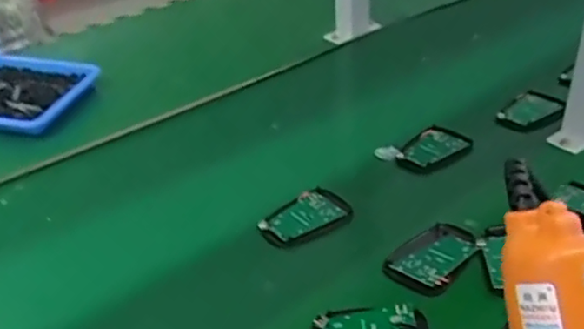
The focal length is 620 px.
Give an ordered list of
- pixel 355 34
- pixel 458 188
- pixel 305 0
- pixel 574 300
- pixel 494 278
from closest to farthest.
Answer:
1. pixel 574 300
2. pixel 494 278
3. pixel 458 188
4. pixel 305 0
5. pixel 355 34

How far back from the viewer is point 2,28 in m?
2.585

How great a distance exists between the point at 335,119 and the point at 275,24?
0.197 metres

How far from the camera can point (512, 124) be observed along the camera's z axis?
2.701ft

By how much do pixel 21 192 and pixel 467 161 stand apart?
54.4cm

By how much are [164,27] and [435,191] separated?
2.111ft

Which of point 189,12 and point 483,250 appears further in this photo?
point 189,12

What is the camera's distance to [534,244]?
256 mm

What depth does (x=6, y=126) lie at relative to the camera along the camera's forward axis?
0.823m

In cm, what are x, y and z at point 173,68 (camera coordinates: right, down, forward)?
(-23.7, -19.2, 125.0)

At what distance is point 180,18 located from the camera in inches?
44.78

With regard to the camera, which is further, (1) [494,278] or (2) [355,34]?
(2) [355,34]

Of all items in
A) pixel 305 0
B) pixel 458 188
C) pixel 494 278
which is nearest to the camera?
pixel 494 278

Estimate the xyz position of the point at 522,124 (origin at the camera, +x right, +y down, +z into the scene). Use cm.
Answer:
(30.8, -5.4, 83.3)

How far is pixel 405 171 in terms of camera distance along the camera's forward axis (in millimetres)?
759

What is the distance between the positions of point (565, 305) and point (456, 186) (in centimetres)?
52.9

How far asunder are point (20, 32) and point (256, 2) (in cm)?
198.7

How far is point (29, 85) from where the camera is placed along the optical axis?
920 millimetres

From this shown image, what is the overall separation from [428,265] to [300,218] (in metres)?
0.149

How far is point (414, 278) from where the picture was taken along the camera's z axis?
1.879 feet

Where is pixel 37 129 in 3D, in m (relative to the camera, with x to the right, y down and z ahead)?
(-0.338, -0.047, 0.830)

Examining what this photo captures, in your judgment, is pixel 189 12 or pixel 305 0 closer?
pixel 305 0

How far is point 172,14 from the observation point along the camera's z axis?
113.9cm
